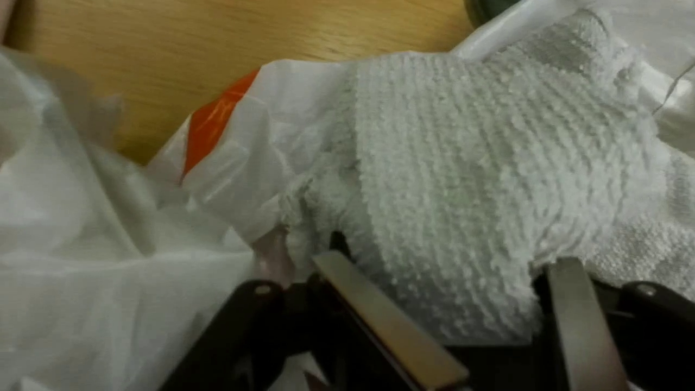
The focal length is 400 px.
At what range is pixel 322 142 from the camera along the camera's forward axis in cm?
16.5

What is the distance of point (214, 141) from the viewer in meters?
0.164

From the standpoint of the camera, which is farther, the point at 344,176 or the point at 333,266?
the point at 344,176

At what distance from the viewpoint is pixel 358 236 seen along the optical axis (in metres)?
0.124

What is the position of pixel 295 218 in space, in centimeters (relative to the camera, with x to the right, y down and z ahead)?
(-2.0, 0.8, 15.1)

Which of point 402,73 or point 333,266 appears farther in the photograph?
point 402,73

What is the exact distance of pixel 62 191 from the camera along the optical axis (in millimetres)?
106

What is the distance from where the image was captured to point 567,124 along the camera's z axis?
118 millimetres

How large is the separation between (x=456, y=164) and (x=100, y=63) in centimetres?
16.2

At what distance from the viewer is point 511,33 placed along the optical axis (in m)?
0.191

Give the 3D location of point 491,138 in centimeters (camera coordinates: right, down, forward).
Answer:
(4.3, -1.8, 12.1)

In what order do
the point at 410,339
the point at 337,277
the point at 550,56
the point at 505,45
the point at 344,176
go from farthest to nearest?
the point at 505,45 > the point at 550,56 > the point at 344,176 > the point at 337,277 > the point at 410,339

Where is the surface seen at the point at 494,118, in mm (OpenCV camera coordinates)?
(46, -25, 126)

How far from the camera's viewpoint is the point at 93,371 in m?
0.102

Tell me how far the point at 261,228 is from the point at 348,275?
5.8 centimetres

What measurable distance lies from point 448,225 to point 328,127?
7.3cm

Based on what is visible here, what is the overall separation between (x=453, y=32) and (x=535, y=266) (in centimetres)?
15.6

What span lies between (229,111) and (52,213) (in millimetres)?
79

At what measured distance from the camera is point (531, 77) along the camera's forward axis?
13.8cm

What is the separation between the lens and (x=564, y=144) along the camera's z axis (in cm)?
11.4

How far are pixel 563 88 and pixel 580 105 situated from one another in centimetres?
1.0

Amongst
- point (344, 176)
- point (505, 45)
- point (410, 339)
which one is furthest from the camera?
point (505, 45)

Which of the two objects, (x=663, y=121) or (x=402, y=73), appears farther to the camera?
(x=663, y=121)
